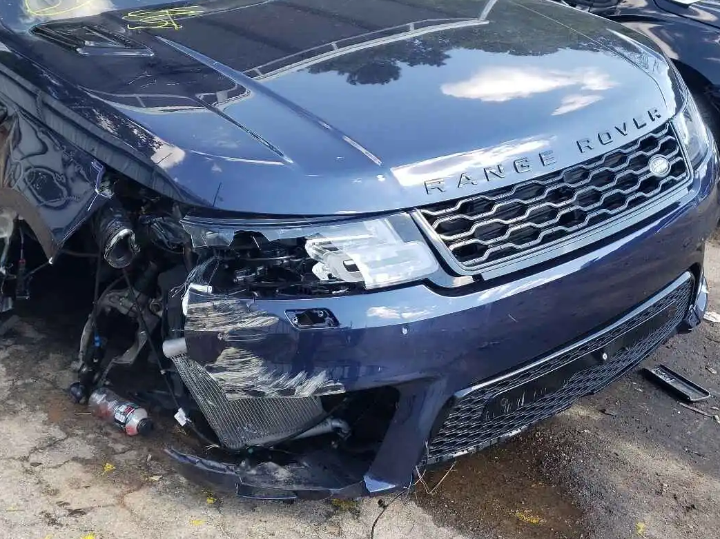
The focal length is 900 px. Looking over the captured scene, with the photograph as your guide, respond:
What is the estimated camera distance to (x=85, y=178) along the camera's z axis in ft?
7.79

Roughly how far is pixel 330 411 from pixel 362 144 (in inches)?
27.0

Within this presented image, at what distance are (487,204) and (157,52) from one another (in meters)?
1.11

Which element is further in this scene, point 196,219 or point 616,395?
point 616,395

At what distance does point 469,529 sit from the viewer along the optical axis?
259 centimetres

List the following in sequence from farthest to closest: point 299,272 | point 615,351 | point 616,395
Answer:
point 616,395
point 615,351
point 299,272

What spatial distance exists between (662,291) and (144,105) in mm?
1527

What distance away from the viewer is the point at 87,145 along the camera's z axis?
93.4 inches

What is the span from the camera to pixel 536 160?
89.3 inches

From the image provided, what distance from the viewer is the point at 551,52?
8.88ft

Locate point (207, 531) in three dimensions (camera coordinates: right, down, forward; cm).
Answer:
(-43, 73, 255)

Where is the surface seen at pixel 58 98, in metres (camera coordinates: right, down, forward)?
(-0.85, -0.48, 2.49)

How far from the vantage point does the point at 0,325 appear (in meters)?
3.25

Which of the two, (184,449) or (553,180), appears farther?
(184,449)

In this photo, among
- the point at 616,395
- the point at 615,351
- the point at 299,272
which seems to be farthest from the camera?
the point at 616,395

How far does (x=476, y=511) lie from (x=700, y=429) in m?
0.93

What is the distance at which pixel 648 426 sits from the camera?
3091 millimetres

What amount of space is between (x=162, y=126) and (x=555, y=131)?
1.00 m

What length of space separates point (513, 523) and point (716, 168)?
1.28 meters

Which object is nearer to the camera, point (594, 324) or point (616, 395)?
point (594, 324)

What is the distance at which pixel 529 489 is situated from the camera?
9.04 ft

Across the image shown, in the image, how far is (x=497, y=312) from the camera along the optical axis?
7.05 ft

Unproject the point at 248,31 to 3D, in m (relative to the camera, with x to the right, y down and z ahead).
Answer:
(-0.35, -0.75, 2.78)
